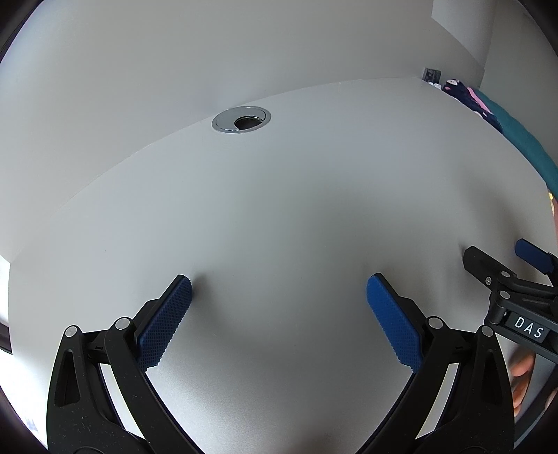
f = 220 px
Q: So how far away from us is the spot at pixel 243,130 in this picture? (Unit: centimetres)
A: It's about 20.1 centimetres away.
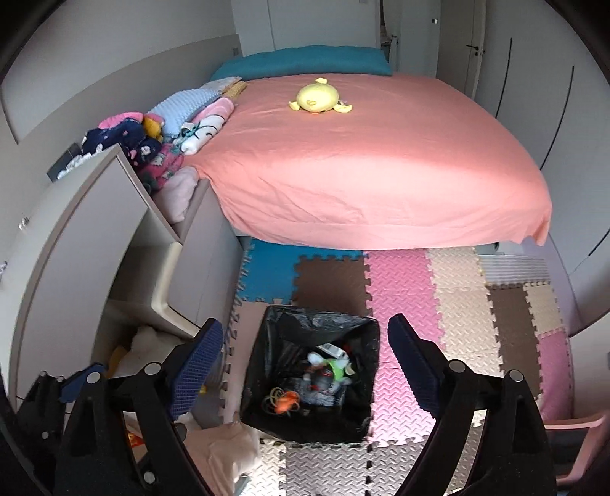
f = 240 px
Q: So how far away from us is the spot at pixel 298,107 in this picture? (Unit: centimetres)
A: It's about 86.4 centimetres away.
